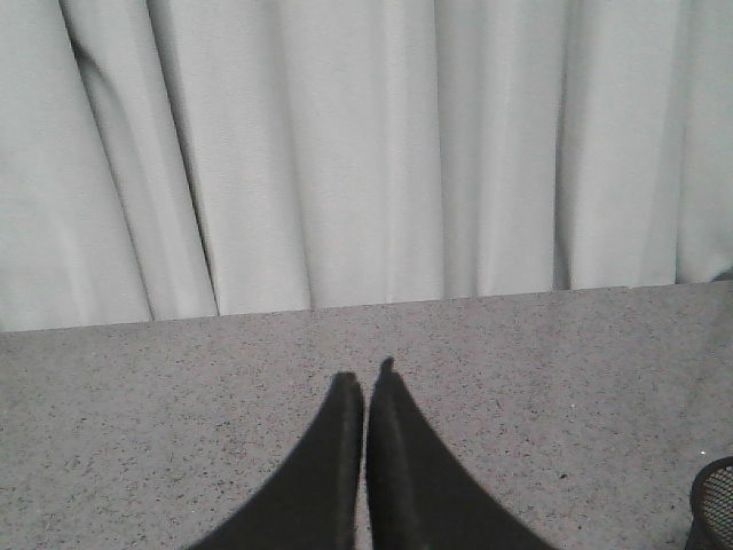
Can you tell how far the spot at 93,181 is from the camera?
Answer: About 22.3 inches
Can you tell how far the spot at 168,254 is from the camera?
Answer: About 23.6 inches
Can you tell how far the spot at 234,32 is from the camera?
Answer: About 20.5 inches
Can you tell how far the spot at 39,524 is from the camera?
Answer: About 15.6 inches
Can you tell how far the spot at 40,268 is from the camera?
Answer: About 23.9 inches
